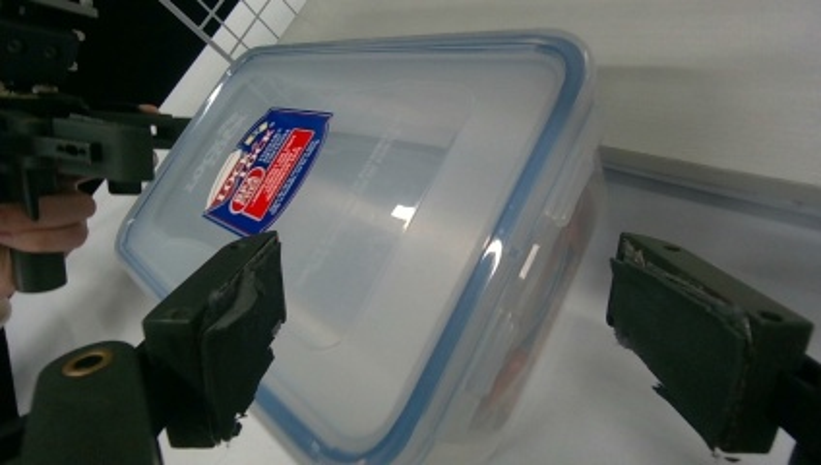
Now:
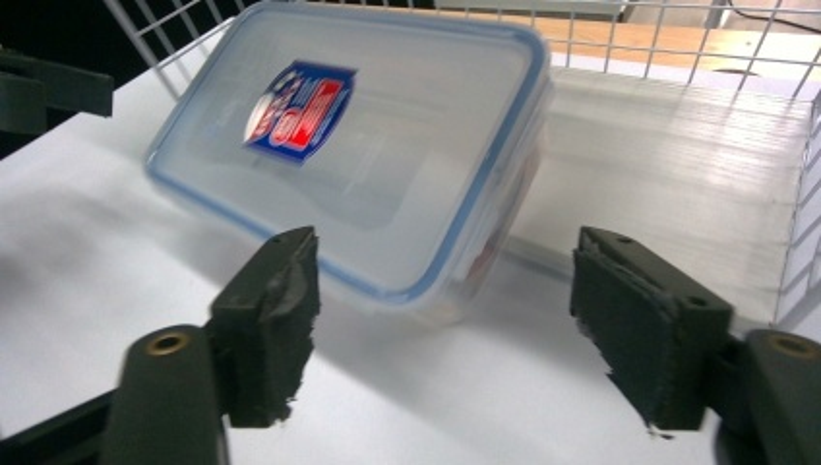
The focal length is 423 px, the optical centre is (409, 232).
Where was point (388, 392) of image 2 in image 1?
hidden
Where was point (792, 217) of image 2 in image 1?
out of view
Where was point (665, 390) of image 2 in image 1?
on the gripper
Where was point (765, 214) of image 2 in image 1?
out of view
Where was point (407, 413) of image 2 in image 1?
hidden
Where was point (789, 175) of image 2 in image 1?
out of view
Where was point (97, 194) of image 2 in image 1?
hidden
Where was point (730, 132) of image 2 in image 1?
out of view
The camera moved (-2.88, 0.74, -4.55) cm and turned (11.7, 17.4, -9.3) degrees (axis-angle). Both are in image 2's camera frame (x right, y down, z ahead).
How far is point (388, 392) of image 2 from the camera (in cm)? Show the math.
In image 1: hidden, so can't triangulate
Estimated depth ≈ 18.4 cm
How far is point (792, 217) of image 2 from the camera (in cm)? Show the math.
In image 1: out of view, so can't triangulate
Estimated depth ≈ 18.4 cm
